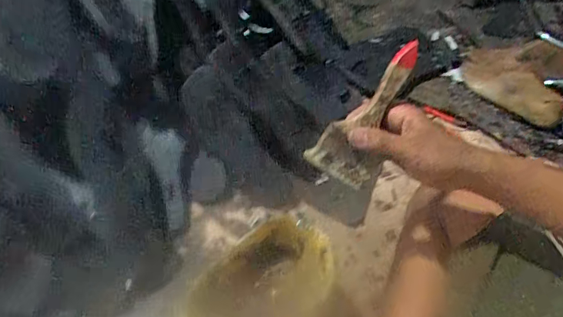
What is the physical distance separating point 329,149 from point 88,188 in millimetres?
346

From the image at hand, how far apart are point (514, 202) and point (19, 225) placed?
0.58m

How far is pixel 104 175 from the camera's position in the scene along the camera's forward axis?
1.936ft

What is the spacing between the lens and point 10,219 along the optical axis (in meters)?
0.54

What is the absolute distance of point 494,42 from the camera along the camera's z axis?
1.04 metres

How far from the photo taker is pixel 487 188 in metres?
0.46

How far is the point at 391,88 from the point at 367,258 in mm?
297

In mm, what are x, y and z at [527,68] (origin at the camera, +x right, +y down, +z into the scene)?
(554, -204, 981)

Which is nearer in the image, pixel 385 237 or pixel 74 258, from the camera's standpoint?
pixel 74 258

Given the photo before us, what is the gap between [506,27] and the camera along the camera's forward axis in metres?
1.06

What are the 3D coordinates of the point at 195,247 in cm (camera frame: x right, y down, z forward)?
(-12.8, 13.2, 64.9)

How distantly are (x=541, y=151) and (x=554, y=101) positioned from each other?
0.13m

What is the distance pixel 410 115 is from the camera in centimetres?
46.0

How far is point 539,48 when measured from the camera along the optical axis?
3.377 feet

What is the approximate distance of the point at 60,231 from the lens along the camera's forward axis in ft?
1.87

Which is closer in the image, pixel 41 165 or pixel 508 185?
pixel 508 185

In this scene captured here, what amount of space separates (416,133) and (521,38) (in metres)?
0.79

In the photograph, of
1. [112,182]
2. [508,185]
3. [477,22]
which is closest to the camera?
[508,185]

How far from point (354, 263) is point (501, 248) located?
0.23 meters

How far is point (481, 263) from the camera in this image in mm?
480

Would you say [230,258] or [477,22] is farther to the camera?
[477,22]

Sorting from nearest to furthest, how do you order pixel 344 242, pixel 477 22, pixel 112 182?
pixel 112 182, pixel 344 242, pixel 477 22

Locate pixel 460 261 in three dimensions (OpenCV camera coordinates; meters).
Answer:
(0.201, 0.115, 0.489)
